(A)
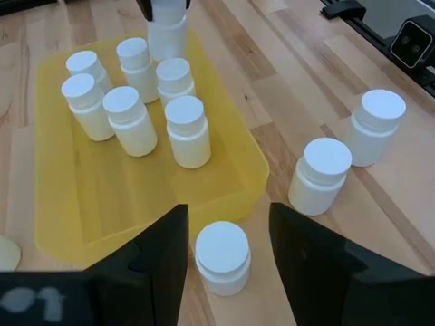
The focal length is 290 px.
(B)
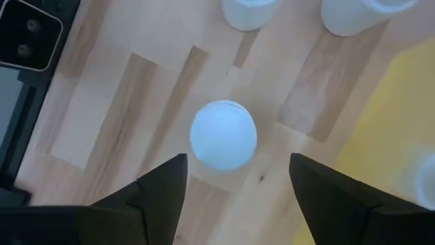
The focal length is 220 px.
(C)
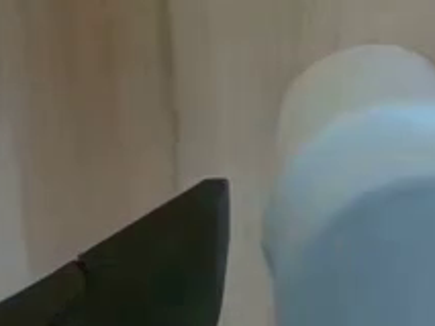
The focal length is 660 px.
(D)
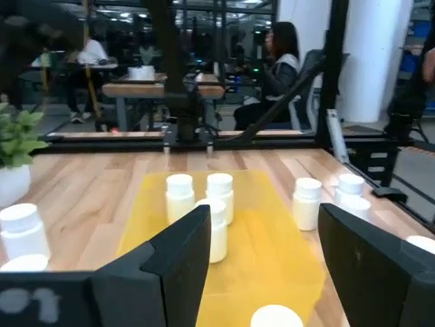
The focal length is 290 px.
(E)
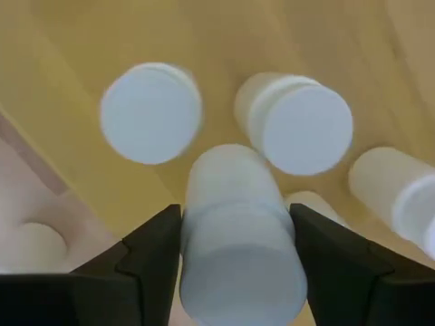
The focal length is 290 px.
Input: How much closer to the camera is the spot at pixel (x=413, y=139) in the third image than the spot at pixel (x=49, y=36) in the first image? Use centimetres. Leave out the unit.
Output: 40.6
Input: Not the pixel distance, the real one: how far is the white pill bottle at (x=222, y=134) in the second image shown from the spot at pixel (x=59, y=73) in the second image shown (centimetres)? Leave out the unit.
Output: 15.9
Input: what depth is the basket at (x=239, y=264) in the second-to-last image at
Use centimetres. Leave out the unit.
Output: 35.7
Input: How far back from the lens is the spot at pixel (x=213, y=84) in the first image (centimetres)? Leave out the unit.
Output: 30.2
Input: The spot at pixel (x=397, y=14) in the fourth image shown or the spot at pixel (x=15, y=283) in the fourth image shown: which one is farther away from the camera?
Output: spot at pixel (x=397, y=14) in the fourth image shown
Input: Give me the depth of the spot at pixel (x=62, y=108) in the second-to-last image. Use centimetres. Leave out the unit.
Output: 406.3
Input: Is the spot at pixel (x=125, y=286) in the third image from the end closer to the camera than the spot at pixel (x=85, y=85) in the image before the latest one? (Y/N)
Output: Y.
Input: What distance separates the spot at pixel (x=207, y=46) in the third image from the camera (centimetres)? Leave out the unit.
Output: 13.7
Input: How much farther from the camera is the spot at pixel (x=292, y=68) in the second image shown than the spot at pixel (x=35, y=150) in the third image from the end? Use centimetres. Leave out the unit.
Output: 3.0
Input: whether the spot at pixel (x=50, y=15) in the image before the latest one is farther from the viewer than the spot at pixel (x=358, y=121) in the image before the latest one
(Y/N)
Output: N.
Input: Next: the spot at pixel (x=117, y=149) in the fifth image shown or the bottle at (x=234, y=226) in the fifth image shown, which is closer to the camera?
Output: bottle at (x=234, y=226) in the fifth image shown
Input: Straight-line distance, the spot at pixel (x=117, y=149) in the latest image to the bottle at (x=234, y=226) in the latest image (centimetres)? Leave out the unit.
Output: 5.6
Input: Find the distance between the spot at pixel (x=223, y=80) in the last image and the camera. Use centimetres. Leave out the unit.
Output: 17.5
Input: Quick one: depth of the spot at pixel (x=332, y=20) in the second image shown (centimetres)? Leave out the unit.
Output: 16.2
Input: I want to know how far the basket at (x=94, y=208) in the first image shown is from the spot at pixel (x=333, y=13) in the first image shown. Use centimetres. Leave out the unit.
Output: 43.3
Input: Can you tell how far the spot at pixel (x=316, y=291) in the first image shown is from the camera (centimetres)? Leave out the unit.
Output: 7.1
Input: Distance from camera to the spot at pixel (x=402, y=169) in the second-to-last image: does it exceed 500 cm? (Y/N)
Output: N.
